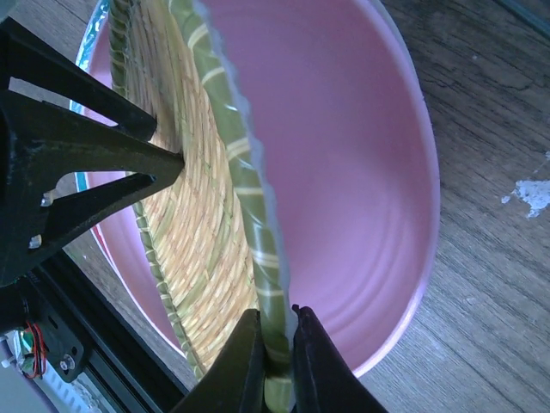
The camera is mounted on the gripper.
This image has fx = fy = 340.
I need to know which of point (181, 73) and the woven plate at (193, 216) is farther from the camera.
the woven plate at (193, 216)
how far is the pink plate at (344, 172) from the woven plate at (193, 216) in real life
I need it in metres. A rough figure will do.
around 0.08m
i need the depth for the pink plate at (344, 172)
I need it in metres. A rough figure will do.
around 0.16m
